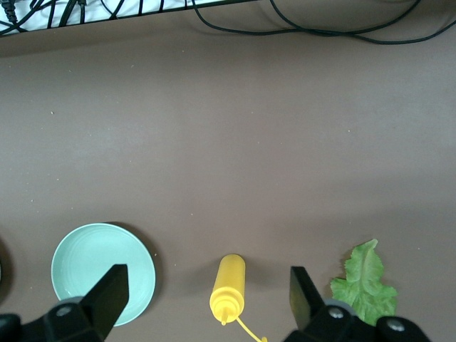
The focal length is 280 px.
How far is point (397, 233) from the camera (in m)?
0.490
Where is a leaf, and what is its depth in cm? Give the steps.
Location: (371, 298)
Opposite edges: (333, 297), (379, 280)
Size in the image = sqrt((379 - 333)^2 + (297 - 280)^2) = 49 px
True size ≈ 8.5 cm
Depth = focal length * true size / size in the image = 280 * 8.5 / 49 = 48.6 cm
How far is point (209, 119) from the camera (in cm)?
49.6
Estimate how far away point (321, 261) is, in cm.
50.3
